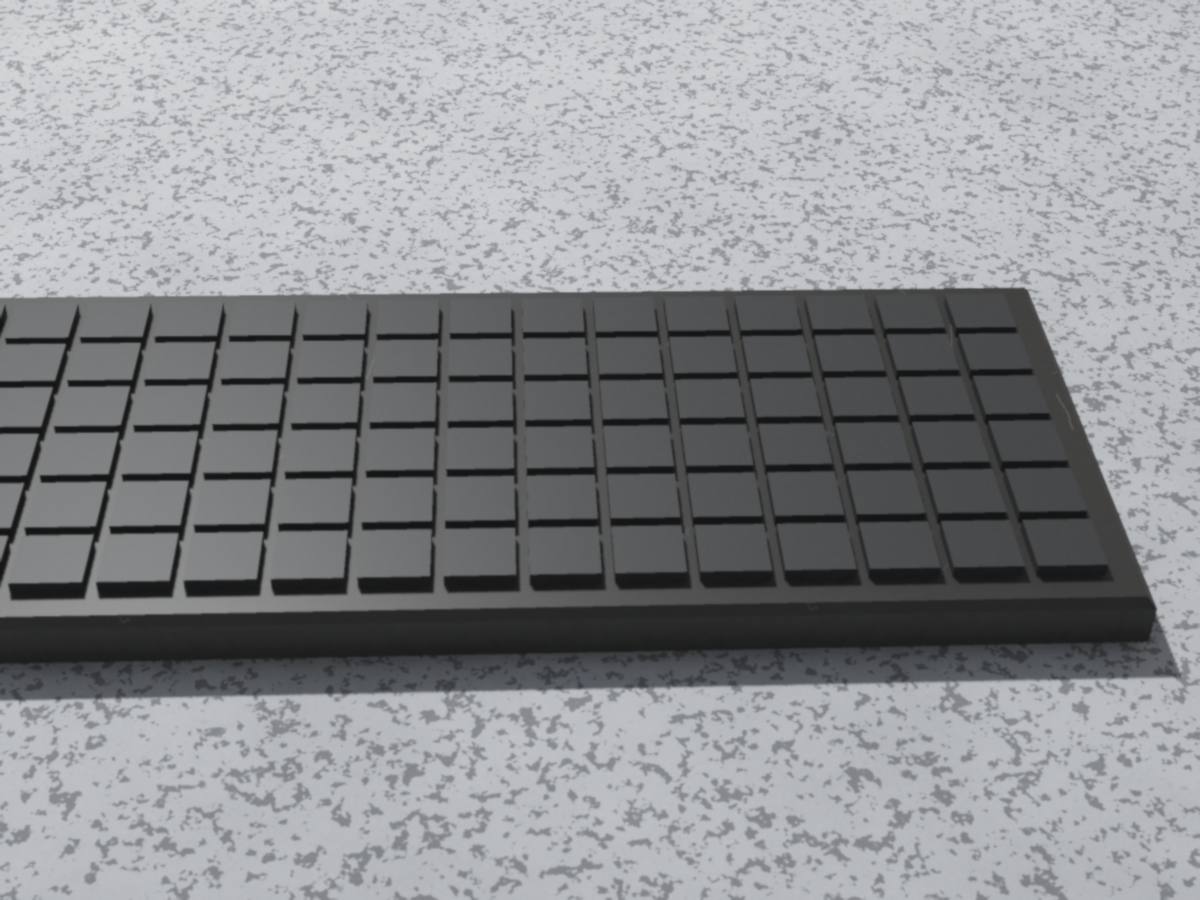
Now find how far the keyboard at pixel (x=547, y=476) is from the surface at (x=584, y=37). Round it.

The surface at (x=584, y=37) and the keyboard at pixel (x=547, y=476) sit about 0.27 meters from each other.

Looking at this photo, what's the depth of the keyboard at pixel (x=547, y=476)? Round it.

The keyboard at pixel (x=547, y=476) has a depth from the camera of 0.45 meters.

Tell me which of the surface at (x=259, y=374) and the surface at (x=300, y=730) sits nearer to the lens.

Between the surface at (x=300, y=730) and the surface at (x=259, y=374), the nearer to the camera turns out to be the surface at (x=300, y=730).

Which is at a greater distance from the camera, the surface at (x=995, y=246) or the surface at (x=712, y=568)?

Depth comparison of the surface at (x=995, y=246) and the surface at (x=712, y=568): the farther is the surface at (x=995, y=246).

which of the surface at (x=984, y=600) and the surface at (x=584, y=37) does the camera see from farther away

Looking at the surface at (x=984, y=600) and the surface at (x=584, y=37), the one further back is the surface at (x=584, y=37).

